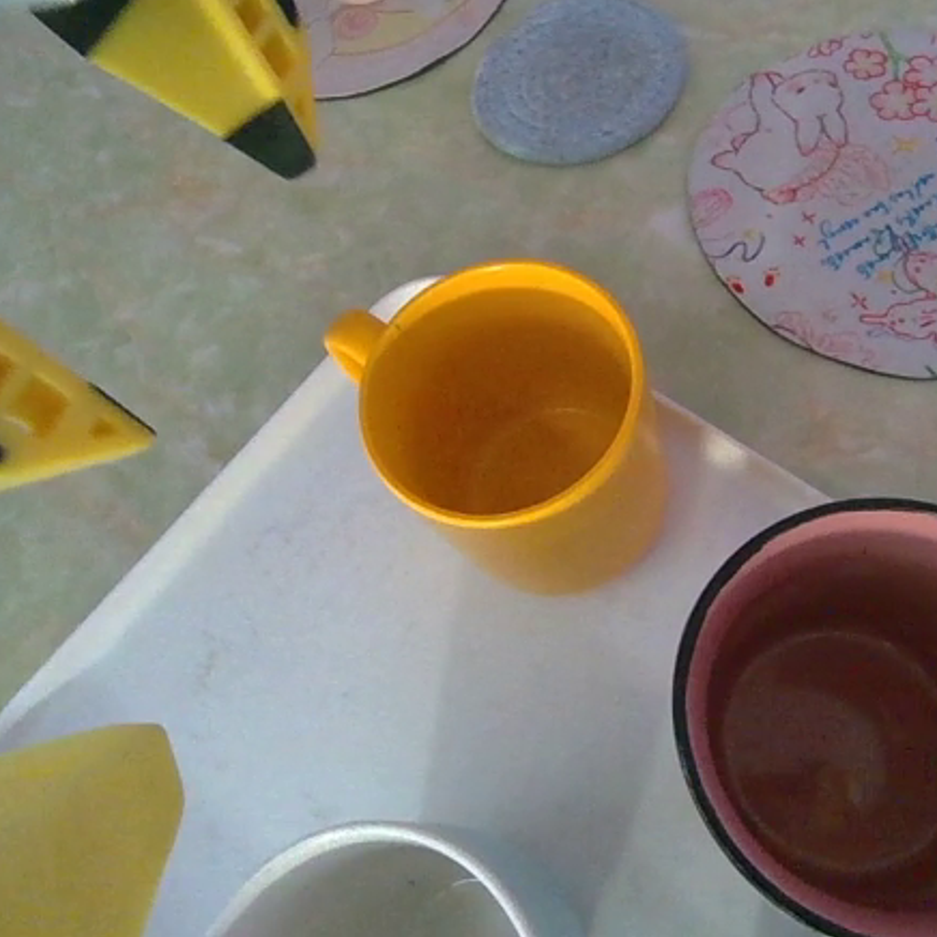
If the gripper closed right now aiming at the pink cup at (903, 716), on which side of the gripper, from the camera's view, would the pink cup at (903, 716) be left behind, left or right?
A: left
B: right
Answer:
B
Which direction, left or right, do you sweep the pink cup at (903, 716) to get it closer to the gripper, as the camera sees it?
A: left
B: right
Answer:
A
